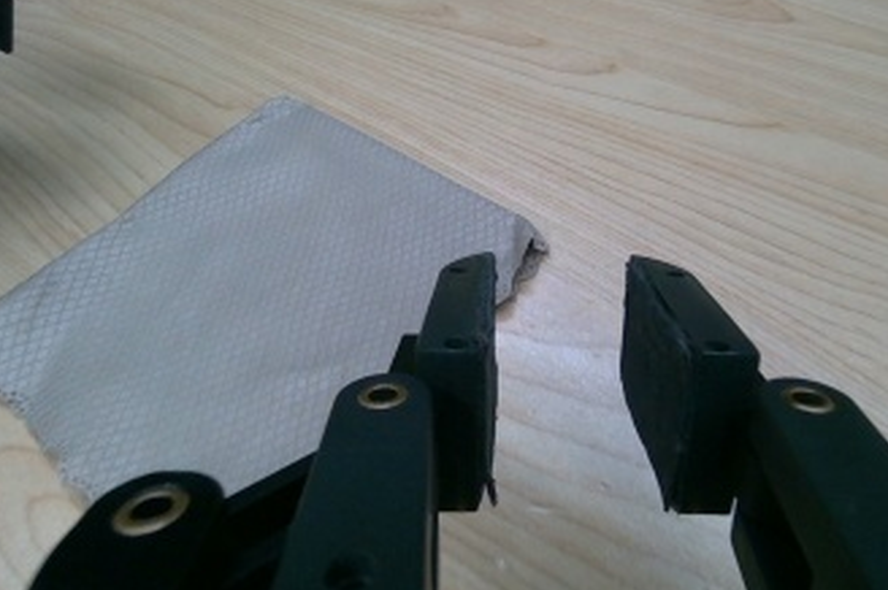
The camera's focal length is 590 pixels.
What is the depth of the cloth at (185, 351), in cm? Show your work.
Actual size ≈ 13.4 cm
Edge pixels: (48, 452), (431, 173)
Apparent size = √((431 − 48)² + (452 − 173)²) = 474 px
Depth = focal length × actual size ÷ apparent size = 590 × 13.4 ÷ 474 = 16.7 cm
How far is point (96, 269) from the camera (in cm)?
18.9
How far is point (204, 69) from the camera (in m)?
0.25
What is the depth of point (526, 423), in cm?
15.1
